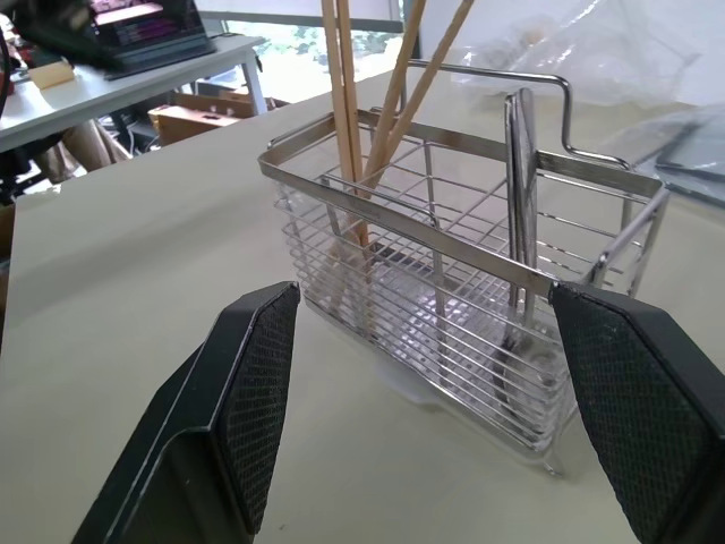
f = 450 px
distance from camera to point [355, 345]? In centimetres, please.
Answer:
32.3
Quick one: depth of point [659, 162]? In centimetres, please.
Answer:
45.1
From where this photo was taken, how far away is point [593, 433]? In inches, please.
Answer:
3.2
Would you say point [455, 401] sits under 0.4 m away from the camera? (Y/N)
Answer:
Y
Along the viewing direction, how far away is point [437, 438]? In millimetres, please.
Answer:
260
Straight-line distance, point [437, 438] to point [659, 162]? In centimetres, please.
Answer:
38.6
